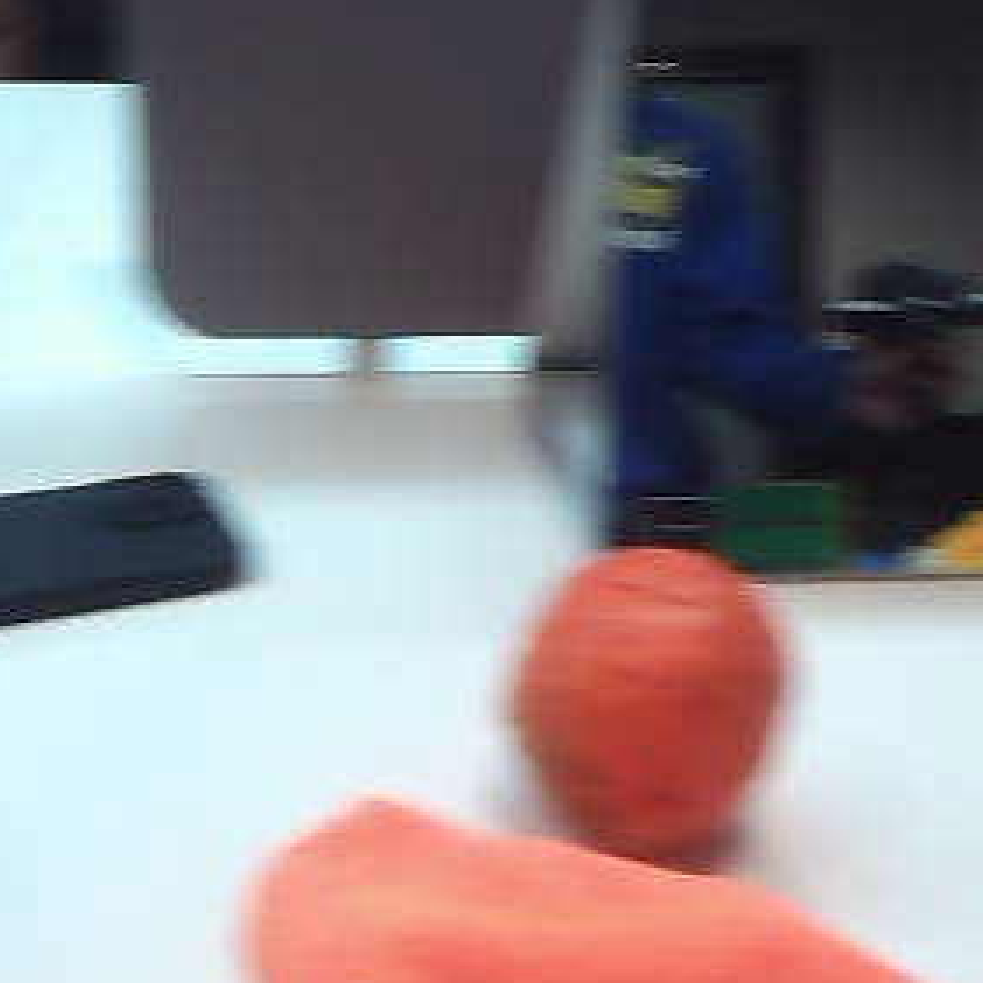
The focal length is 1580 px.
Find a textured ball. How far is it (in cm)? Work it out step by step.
Pixel: (645, 704)
Edge pixels: (523, 658), (765, 739)
Size in the image = √((765 − 523)² + (739 − 658)²) = 255 px
Actual size ≈ 6.0 cm
Distance from the camera = focal length × actual size / size in the image = 1580 × 6.0 / 255 = 37.2 cm
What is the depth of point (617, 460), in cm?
53.3
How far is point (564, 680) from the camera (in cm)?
37.5
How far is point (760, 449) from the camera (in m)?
0.537
